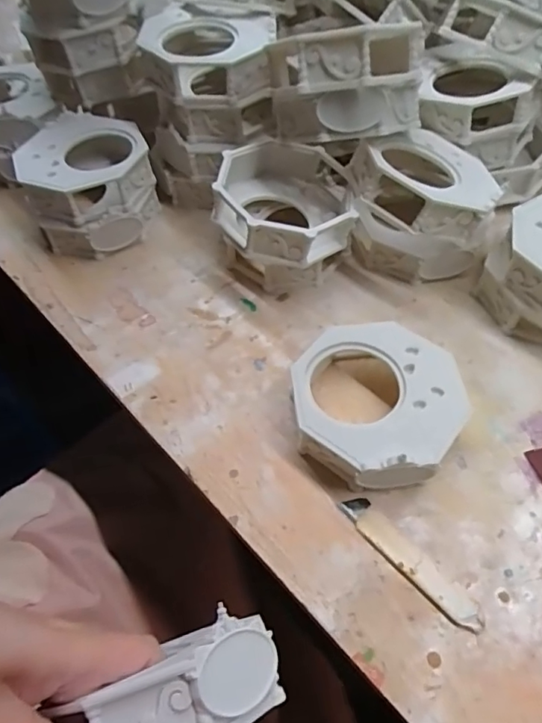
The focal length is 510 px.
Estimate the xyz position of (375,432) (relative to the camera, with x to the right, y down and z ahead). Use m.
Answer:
(0.068, 0.047, 0.337)

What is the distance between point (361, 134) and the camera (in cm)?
38.9

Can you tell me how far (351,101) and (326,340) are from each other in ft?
0.586

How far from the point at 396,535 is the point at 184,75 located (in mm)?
429

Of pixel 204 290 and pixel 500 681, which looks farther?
pixel 204 290

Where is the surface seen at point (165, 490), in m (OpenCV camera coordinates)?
(-0.115, 0.140, 0.552)

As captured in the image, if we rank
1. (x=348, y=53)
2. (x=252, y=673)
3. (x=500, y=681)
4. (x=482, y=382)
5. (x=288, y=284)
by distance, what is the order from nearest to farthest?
(x=252, y=673) < (x=500, y=681) < (x=348, y=53) < (x=482, y=382) < (x=288, y=284)

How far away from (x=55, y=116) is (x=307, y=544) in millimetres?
482

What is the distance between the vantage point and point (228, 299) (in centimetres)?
45.7

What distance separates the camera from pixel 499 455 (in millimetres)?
362

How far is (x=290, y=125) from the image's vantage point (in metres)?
0.409

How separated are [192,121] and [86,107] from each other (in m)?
0.144

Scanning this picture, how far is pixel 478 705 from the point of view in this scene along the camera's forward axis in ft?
0.919

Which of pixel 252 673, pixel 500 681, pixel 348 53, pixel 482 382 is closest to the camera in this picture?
pixel 252 673

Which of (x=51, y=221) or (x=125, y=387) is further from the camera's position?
(x=51, y=221)

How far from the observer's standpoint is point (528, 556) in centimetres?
32.4

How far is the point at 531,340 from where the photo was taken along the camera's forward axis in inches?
16.40

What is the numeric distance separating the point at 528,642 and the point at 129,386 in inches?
12.47

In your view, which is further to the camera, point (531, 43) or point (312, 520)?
point (531, 43)

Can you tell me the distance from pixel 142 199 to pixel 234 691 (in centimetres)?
42.0

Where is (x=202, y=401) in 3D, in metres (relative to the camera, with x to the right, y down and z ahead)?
(-0.053, 0.031, 0.395)

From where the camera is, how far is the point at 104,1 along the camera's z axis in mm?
451

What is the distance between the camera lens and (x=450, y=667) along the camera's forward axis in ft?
0.953
